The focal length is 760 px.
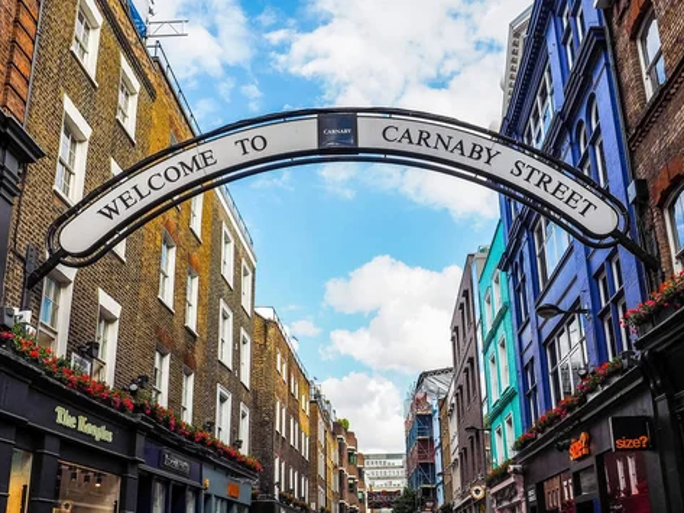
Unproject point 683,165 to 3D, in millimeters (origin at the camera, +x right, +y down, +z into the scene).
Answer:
(5227, -1395, 11582)

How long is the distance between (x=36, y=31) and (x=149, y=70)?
7.38m

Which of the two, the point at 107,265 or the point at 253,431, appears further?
the point at 253,431

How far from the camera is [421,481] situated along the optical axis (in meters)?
70.6

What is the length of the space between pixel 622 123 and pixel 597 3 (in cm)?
278

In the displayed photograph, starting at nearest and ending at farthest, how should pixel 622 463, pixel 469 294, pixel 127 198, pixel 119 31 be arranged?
1. pixel 127 198
2. pixel 622 463
3. pixel 119 31
4. pixel 469 294

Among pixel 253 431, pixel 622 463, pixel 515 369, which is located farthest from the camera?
pixel 253 431

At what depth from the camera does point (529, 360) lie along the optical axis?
24039mm

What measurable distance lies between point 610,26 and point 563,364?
28.5 feet

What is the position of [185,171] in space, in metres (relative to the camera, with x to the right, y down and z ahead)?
(-2.35, -1.28, 11.43)

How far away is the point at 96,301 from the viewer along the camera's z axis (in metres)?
15.0

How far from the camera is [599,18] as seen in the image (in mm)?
15652

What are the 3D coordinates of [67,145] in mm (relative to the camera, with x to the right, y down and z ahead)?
(-5197, -2106, 14387)

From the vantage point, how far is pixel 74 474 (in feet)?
43.3

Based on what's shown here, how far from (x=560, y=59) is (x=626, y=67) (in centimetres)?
506

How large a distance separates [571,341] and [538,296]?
3.49 metres

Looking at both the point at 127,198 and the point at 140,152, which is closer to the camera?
the point at 127,198

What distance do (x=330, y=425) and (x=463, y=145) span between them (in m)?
59.0

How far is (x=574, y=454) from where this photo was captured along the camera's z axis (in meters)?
16.2

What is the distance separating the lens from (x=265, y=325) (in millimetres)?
35650

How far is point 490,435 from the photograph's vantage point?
32146mm

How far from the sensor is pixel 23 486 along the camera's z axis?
37.8 feet

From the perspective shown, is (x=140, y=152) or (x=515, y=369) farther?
(x=515, y=369)
